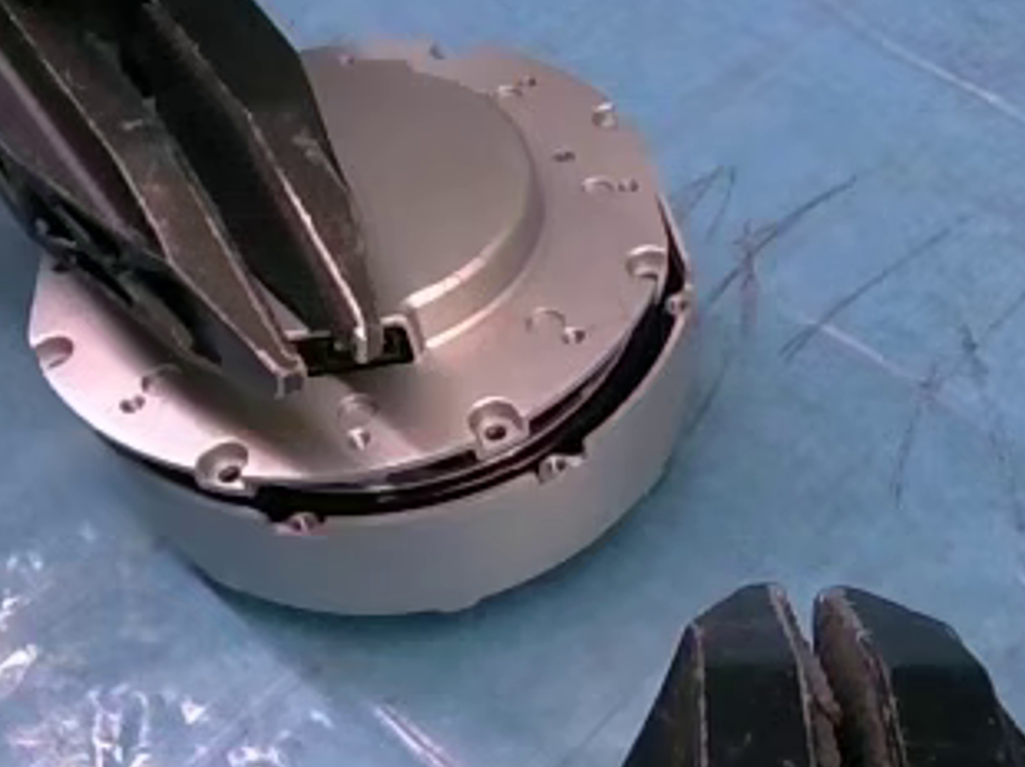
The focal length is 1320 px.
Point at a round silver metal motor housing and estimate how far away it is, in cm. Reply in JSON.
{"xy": [418, 484], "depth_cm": 17.6}
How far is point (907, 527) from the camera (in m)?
0.21
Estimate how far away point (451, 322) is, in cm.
18.4
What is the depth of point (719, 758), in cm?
7.3
